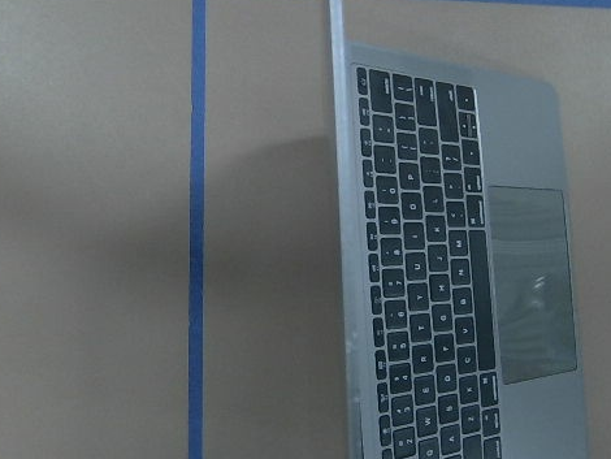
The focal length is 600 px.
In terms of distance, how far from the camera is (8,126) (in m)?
0.437

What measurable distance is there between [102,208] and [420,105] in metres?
0.236

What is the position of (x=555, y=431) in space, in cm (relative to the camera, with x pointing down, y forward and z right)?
(14.9, 44.0, 18.5)

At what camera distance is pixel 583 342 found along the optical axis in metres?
0.455

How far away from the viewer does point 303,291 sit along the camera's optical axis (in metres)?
0.442

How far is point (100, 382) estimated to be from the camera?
16.70 inches

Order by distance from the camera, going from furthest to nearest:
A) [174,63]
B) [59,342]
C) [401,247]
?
[174,63] > [59,342] > [401,247]

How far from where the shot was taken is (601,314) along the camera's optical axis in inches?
18.04

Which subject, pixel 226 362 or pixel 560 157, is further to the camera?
pixel 560 157

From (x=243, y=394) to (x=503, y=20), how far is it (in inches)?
13.77

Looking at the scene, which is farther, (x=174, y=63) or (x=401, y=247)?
(x=174, y=63)

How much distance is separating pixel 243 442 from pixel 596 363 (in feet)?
0.890

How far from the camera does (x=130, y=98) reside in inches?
17.58

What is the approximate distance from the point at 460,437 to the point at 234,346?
0.168 metres

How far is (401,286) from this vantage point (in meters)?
0.380

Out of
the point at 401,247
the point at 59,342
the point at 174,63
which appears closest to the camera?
the point at 401,247

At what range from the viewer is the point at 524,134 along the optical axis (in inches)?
18.05

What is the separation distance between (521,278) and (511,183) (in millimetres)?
71

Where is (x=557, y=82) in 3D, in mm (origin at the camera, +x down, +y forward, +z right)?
(-115, 474, 198)

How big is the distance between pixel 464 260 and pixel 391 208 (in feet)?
0.239

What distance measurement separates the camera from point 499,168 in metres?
0.444

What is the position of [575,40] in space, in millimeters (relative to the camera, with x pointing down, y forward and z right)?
(-150, 479, 214)

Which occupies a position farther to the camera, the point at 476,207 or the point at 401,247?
the point at 476,207
